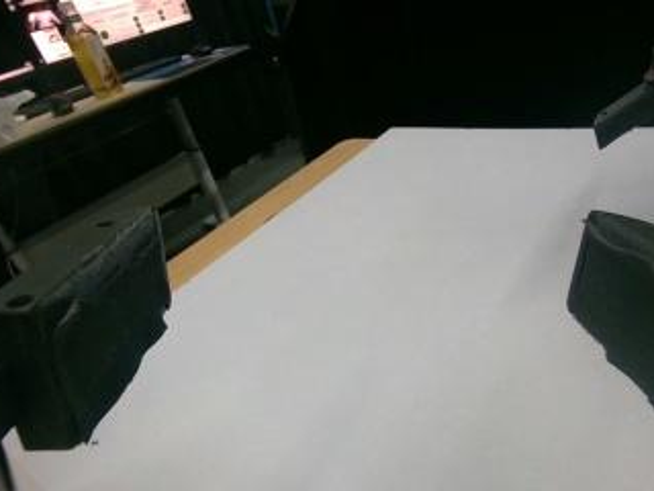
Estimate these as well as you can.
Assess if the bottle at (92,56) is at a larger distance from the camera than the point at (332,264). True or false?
True.
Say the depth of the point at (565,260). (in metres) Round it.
0.34 metres, roughly.
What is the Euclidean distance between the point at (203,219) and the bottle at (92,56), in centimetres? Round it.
It comes to 101 centimetres.
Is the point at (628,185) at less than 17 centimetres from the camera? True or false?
False.
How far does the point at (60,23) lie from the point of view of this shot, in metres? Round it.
1.42 metres from the camera.
